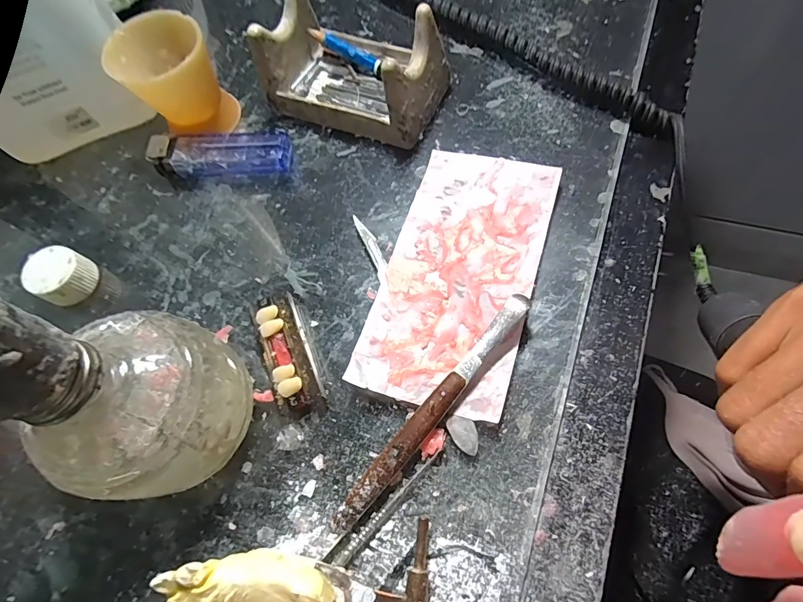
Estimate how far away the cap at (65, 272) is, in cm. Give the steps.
Edge pixels: (26, 259), (94, 293)
Physical size across the line of sight ≈ 4.0 cm
Size in the image = sqrt((94 - 26)^2 + (293 - 259)^2) = 76 px
Focal length ≈ 410 px
Depth = focal length * physical size / size in the image = 410 * 4.0 / 76 = 21.6 cm
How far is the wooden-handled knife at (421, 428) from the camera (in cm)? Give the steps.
Edge pixels: (525, 297), (335, 531)
Physical size across the line of sight ≈ 13.7 cm
Size in the image = sqrt((525 - 335)^2 + (531 - 297)^2) = 301 px
Depth = focal length * physical size / size in the image = 410 * 13.7 / 301 = 18.7 cm
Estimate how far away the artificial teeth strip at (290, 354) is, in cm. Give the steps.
Edge pixels: (272, 301), (304, 415)
Physical size across the line of sight ≈ 5.8 cm
Size in the image = sqrt((304 - 272)^2 + (415 - 301)^2) = 118 px
Depth = focal length * physical size / size in the image = 410 * 5.8 / 118 = 20.2 cm
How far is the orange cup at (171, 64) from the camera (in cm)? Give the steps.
Edge pixels: (143, 12), (205, 134)
Physical size across the line of sight ≈ 8.0 cm
Size in the image = sqrt((205 - 143)^2 + (134 - 12)^2) = 137 px
Depth = focal length * physical size / size in the image = 410 * 8.0 / 137 = 23.9 cm
